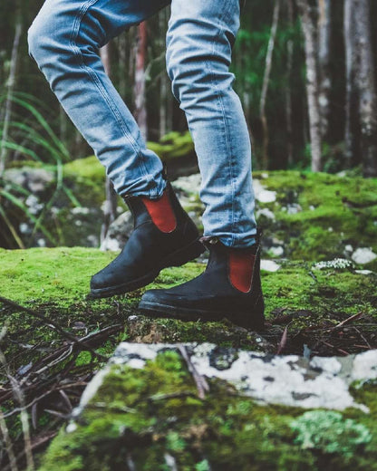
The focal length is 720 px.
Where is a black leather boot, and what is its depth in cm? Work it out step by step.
Location: (216, 291)
Edge pixels: (142, 311), (259, 278)
Span in the image = √((259 − 142)² + (311 − 278)²) = 122 px
Actual span ≈ 27.7 cm
Distance = focal length × actual span ÷ span in the image = 720 × 27.7 ÷ 122 = 163.5 cm
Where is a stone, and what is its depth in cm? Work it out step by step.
Location: (30, 178)
Edge pixels: (4, 174), (52, 181)
Span in the image = √((52 − 4)² + (181 − 174)²) = 49 px
Actual span ≈ 23.7 cm
Distance = focal length × actual span ÷ span in the image = 720 × 23.7 ÷ 49 = 348.2 cm
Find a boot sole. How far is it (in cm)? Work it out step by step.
Location: (206, 314)
Edge pixels: (139, 308), (264, 320)
Span in the image = √((264 − 139)² + (320 − 308)²) = 126 px
Actual span ≈ 28.3 cm
Distance = focal length × actual span ÷ span in the image = 720 × 28.3 ÷ 126 = 161.7 cm
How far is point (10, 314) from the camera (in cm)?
173.3
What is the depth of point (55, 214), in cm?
328.1
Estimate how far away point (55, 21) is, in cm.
166.3
